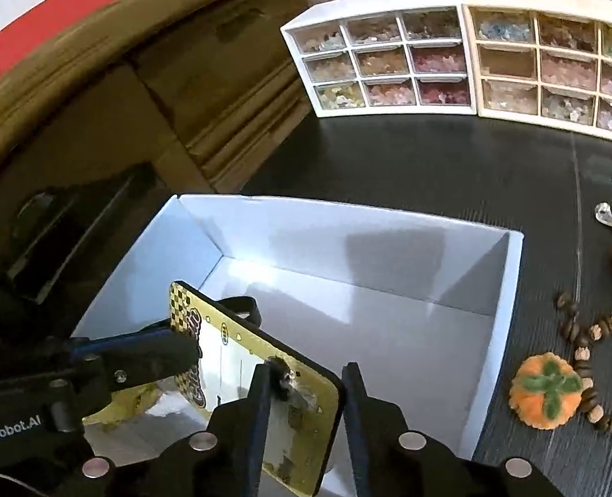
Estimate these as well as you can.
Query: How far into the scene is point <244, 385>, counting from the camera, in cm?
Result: 12.9
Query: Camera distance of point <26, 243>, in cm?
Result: 29.2
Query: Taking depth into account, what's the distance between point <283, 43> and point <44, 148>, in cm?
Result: 40.8
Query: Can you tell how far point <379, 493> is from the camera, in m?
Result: 0.060
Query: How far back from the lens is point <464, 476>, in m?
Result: 0.058
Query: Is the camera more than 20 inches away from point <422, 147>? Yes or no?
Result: no
